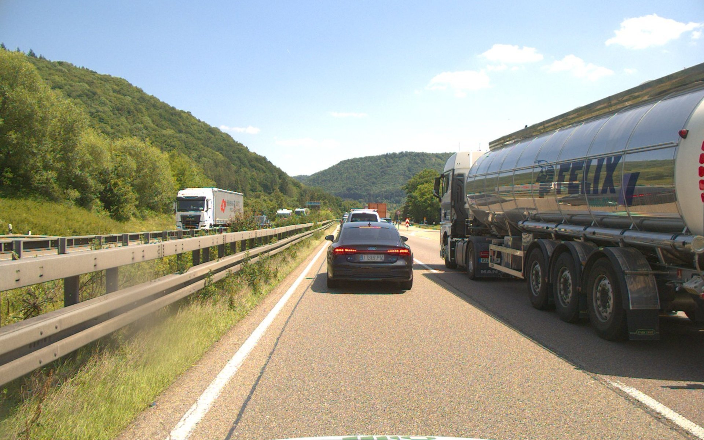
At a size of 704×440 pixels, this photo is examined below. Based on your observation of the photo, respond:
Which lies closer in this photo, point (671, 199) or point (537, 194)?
point (671, 199)

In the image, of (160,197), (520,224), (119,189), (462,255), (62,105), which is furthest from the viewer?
(160,197)

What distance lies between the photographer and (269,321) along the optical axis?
28.8 feet

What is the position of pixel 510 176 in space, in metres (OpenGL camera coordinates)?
(3.34, 0.82, -12.89)

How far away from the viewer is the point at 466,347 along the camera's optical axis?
7.16 metres

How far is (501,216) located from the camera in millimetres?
14259

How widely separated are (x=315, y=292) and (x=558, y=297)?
4.92 metres

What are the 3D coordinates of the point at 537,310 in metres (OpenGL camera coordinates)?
(3.07, -1.54, -10.11)

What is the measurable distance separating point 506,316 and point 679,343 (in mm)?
3022

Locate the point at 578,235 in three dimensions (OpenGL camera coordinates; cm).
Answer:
(344, -28, -924)

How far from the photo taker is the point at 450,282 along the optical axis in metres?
14.7

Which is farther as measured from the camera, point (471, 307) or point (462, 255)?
point (462, 255)

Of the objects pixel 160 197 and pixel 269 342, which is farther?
pixel 160 197

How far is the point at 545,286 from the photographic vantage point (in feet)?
33.6

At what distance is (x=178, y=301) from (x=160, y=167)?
70.4m

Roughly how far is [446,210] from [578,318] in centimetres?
1071

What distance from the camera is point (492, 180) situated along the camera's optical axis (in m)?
14.2

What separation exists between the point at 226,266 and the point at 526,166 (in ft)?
19.5

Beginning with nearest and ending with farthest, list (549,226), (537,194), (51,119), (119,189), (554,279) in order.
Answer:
(554,279), (549,226), (537,194), (51,119), (119,189)

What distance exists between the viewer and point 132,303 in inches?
232

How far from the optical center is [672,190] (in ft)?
21.6

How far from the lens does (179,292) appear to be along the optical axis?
7.64m

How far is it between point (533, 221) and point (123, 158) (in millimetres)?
62599
